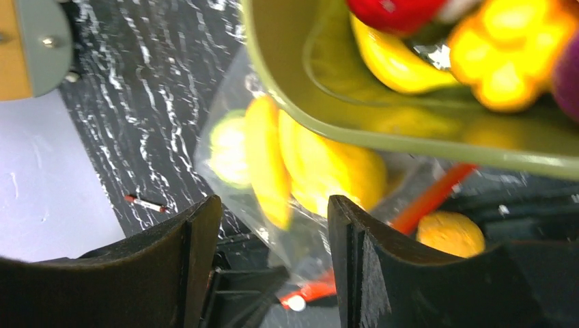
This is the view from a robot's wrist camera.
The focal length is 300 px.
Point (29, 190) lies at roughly 66.9 cm from the camera.
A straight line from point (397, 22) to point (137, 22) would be 46.1 cm long.
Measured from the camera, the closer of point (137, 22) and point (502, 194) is point (502, 194).
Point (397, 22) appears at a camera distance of 19.3 cm.
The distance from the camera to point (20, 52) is 52.9 cm.
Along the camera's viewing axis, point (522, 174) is 26.0 cm out.
